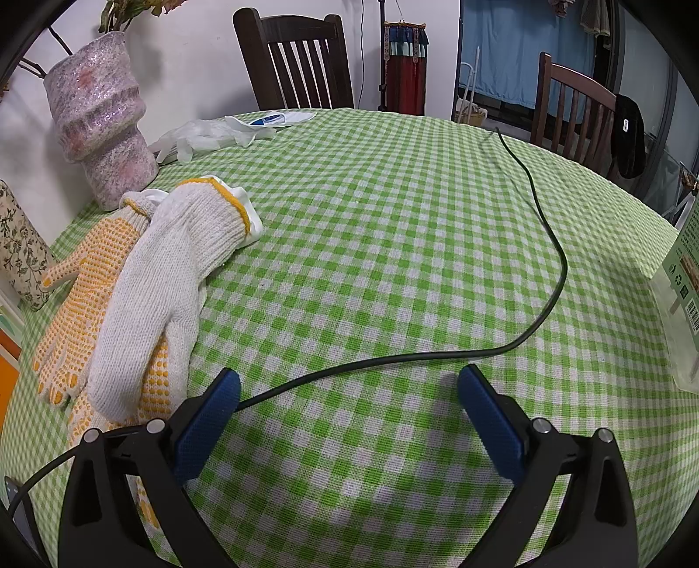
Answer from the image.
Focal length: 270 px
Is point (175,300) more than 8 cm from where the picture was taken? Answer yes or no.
Yes.
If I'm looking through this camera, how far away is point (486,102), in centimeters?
177.9 cm.
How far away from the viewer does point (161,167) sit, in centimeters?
29.5 cm.
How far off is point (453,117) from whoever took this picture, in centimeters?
131.9 cm.
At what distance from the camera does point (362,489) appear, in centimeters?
8.5 cm.
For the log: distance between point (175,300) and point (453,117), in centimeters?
180.3 cm.
